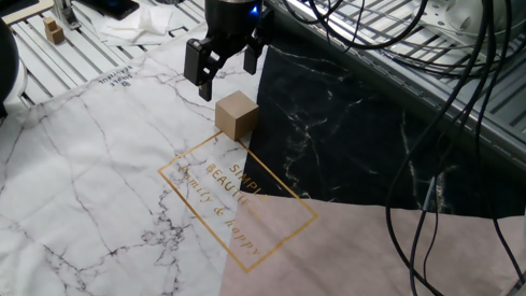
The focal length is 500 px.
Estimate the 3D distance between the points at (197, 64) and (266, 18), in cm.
12.8
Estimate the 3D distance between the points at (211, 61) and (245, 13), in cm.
8.7
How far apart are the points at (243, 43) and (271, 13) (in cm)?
5.6
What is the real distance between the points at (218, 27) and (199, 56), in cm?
4.4
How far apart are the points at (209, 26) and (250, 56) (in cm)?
11.6
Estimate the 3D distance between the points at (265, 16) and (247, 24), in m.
0.077
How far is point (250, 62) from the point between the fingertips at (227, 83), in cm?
4.7
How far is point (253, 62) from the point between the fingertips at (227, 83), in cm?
4.9
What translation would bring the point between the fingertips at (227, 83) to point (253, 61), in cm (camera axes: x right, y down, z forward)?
3.8, -3.1, -0.3
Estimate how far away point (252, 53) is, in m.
0.736
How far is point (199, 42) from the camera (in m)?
0.640
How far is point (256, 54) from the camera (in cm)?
73.4
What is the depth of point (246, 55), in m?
0.747
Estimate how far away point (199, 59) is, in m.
0.646
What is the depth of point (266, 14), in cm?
68.9
